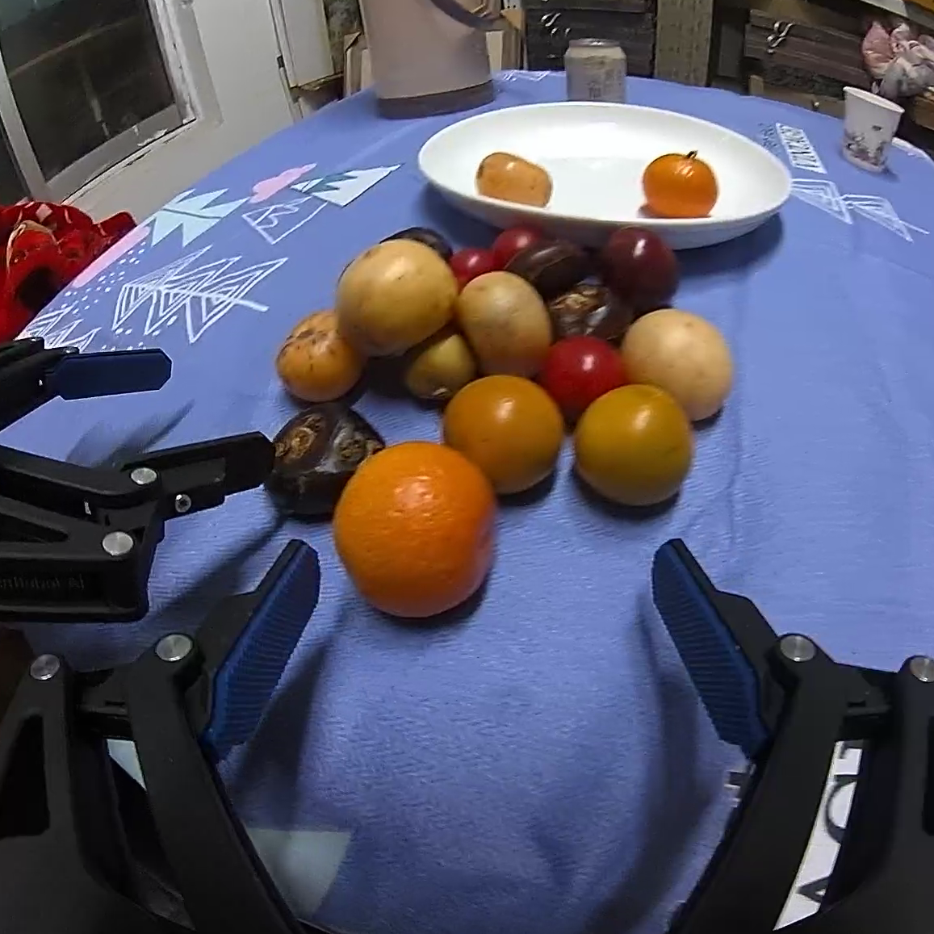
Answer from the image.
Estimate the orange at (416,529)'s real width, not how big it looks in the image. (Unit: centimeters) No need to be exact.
4 cm, roughly.
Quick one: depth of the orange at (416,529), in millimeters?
I'd estimate 118 mm.
